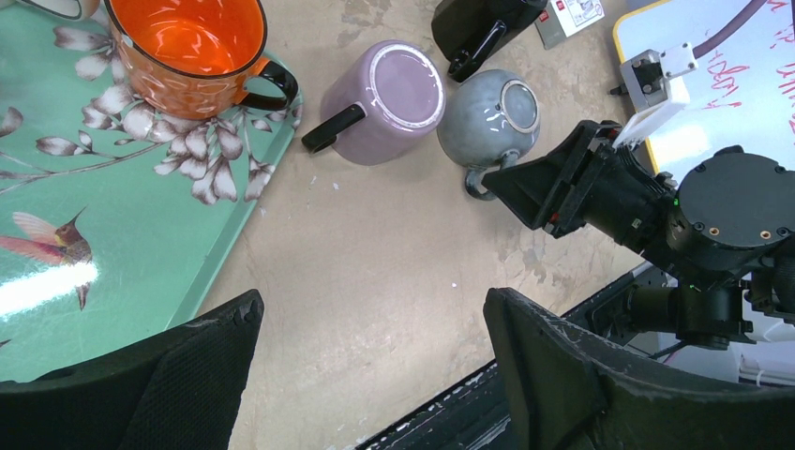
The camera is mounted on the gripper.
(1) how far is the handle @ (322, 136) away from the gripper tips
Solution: approx. 8.2 in
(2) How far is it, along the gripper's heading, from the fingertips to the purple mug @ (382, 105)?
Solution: approx. 7.8 in
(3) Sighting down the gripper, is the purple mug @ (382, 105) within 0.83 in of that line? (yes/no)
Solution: no
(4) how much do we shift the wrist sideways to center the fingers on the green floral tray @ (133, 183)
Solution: left 7.4 in
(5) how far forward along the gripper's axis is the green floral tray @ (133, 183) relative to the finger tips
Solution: approx. 5.5 in
